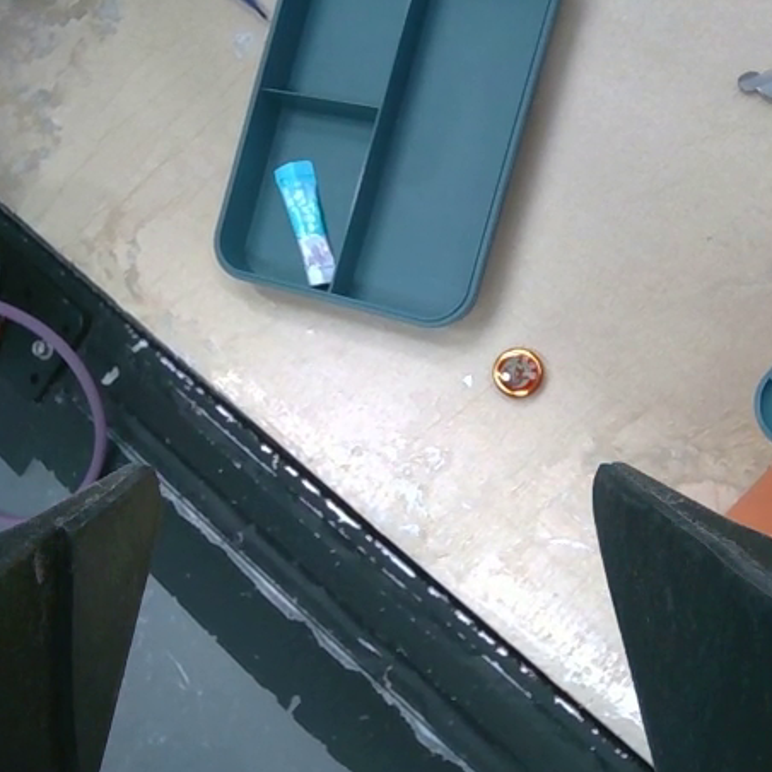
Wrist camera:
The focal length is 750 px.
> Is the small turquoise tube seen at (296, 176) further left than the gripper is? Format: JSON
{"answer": true}
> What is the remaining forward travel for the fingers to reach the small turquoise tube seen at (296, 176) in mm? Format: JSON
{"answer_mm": 290}
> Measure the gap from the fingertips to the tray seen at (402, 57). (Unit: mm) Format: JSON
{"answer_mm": 326}
